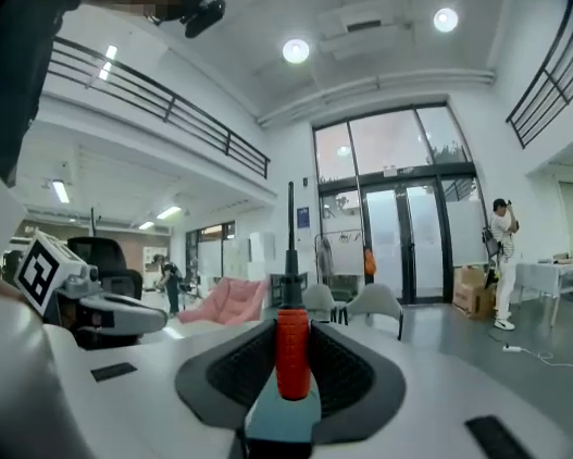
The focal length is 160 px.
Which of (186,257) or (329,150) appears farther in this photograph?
(186,257)

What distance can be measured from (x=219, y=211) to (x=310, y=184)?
2.868 metres

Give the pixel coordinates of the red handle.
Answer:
[293, 356]

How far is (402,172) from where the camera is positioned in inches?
113.01

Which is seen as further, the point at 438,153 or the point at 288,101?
the point at 288,101

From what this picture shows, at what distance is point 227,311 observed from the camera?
62.31 inches

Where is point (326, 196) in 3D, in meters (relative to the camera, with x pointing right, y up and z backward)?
(0.917, 0.767, -3.683)

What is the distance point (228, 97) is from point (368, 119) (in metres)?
3.389

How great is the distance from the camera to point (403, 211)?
2858 mm

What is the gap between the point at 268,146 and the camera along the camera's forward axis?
4.328 m

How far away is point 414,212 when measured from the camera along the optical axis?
275.1cm

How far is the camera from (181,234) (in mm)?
5839

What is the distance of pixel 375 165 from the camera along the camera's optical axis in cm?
320.9

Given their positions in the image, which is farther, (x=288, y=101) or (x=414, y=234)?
(x=288, y=101)

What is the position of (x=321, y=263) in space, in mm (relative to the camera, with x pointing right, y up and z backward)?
(720, -711, -3315)

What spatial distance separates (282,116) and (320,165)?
5.500 feet

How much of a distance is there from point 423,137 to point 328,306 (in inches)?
157.84

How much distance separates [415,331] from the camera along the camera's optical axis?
1.660 meters
